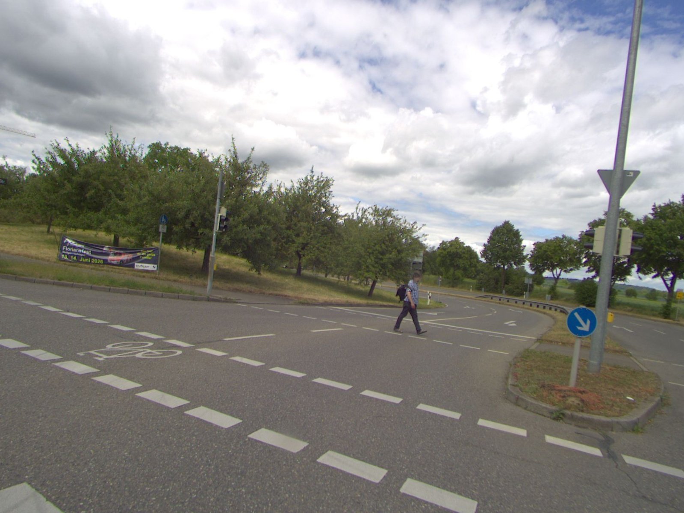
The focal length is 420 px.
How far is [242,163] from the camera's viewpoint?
71.2 feet

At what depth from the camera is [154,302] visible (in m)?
11.9

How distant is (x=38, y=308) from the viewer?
8118 millimetres

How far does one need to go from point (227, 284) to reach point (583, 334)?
53.4ft

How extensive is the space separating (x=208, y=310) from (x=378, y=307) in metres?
13.4

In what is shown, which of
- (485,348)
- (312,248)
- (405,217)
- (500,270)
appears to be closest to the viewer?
(485,348)

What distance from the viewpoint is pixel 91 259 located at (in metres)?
17.4

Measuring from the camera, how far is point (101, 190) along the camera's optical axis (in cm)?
2303

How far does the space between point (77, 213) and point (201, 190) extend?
8.17 meters

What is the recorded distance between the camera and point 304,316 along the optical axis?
44.5 feet

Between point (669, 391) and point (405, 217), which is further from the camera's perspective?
point (405, 217)

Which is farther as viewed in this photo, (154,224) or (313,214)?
(313,214)

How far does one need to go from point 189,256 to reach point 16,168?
17.8 meters

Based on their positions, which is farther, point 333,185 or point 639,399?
point 333,185

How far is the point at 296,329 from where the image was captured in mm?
10242

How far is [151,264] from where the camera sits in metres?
17.9

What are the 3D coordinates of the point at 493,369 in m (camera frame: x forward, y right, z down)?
(8.24, 2.92, 2.10)

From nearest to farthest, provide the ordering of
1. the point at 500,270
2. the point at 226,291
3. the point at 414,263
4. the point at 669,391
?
1. the point at 669,391
2. the point at 226,291
3. the point at 414,263
4. the point at 500,270

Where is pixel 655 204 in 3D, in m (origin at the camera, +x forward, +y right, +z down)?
(41.62, 29.79, -4.72)

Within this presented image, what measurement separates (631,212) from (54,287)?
2250 inches

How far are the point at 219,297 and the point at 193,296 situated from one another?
135cm

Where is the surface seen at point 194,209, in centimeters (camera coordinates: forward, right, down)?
(1779, -632, -192)

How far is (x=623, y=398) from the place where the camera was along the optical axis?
6291 millimetres
